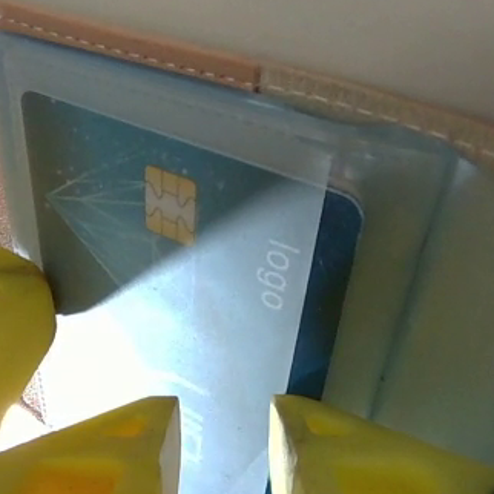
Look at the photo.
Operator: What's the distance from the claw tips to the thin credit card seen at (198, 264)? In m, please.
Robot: 0.026m
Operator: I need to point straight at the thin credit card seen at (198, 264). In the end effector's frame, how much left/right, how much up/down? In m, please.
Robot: 0.004m to the left / 0.023m up
